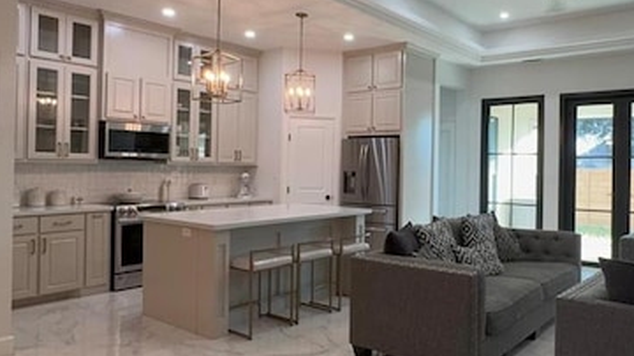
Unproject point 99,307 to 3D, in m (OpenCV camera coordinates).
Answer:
(-1.87, 1.15, 5.01)

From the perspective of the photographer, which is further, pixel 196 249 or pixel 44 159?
pixel 44 159

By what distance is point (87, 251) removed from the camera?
5.37 m

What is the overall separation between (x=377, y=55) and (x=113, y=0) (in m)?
2.85

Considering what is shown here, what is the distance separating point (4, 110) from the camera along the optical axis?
386cm

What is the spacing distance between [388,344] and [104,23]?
436 centimetres

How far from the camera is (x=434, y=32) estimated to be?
219 inches

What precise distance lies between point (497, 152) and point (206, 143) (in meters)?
3.97

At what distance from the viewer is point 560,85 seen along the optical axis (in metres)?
6.28

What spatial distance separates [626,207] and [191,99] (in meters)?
5.49

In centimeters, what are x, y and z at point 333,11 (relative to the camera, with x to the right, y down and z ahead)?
(19, -160, 488)

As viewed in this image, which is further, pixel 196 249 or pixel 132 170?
pixel 132 170

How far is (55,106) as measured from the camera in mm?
5476

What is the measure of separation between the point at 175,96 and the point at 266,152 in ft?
4.36

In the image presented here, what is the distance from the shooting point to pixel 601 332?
2239 millimetres

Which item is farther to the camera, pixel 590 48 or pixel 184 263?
pixel 590 48

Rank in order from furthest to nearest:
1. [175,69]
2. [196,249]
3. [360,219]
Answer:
[175,69] > [360,219] > [196,249]

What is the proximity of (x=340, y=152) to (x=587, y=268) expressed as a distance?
11.7ft

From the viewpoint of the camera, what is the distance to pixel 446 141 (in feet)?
24.1

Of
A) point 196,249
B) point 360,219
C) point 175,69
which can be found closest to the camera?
point 196,249

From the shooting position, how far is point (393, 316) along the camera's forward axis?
3288 mm

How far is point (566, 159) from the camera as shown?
6272mm

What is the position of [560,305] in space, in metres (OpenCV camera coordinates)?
(1.23, 0.65, 2.39)
